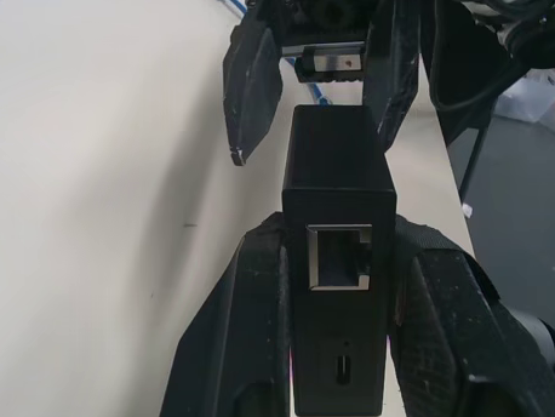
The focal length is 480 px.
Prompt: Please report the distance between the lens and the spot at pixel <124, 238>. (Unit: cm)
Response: It's about 22.8 cm away.

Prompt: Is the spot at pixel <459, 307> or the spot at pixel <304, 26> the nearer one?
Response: That's the spot at pixel <459, 307>.

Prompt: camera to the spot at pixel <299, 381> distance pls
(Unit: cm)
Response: Looks like 9.5 cm.

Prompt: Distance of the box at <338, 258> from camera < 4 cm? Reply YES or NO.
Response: NO

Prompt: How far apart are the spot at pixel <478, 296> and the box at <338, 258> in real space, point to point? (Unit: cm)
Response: Around 2.5 cm, point to point.

